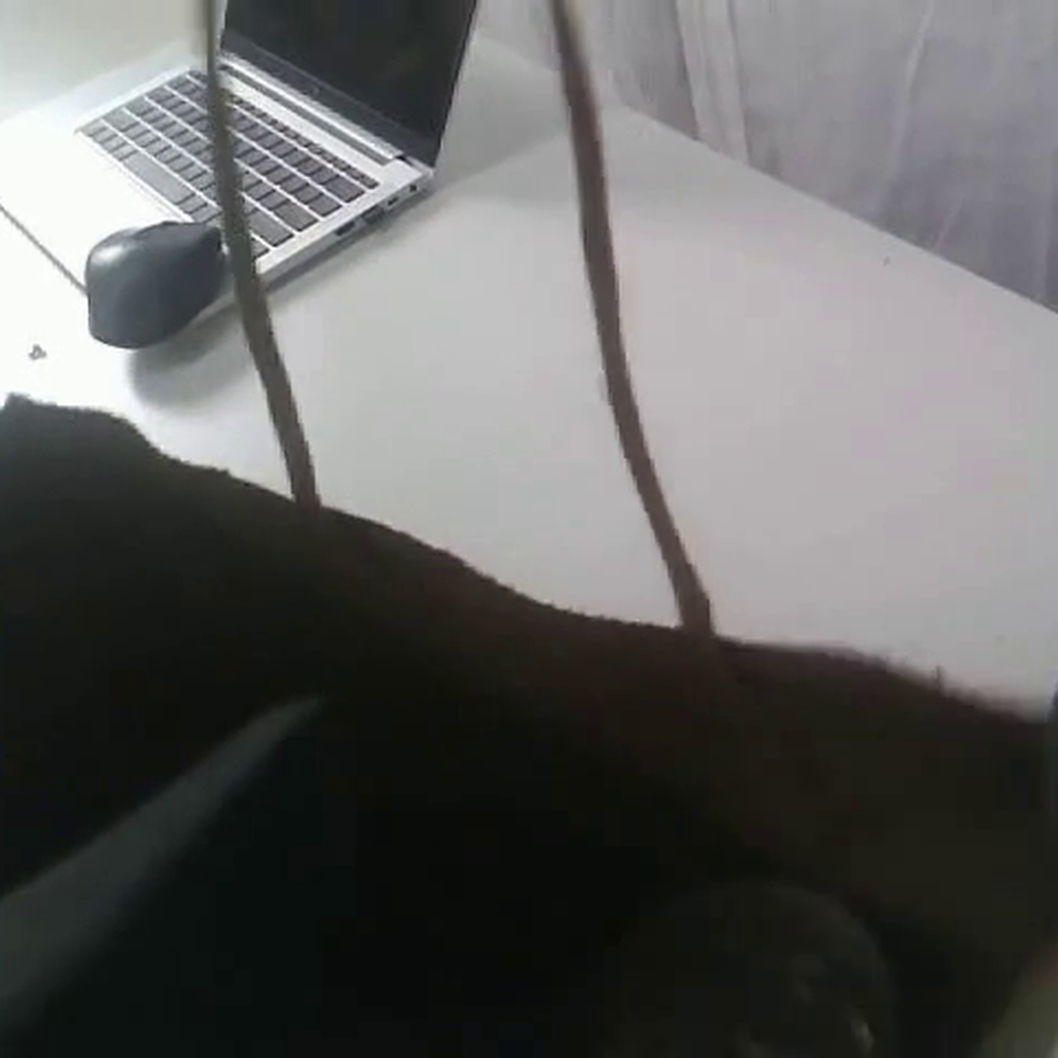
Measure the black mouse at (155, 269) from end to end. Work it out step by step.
True size ≈ 6.8 cm
Endpoints: (152, 226), (160, 340)
Apparent size = √((160 - 152)² + (340 - 226)²) = 114 px
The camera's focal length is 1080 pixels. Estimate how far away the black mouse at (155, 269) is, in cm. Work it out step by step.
Depth = focal length · true size / apparent size = 1080 · 6.8 / 114 = 64.4 cm
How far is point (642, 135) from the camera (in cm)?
73.3
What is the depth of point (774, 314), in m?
0.59
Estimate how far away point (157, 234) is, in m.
0.65
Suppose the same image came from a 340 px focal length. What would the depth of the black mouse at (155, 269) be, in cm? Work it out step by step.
Depth = focal length · true size / apparent size = 340 · 6.8 / 114 = 20.3 cm
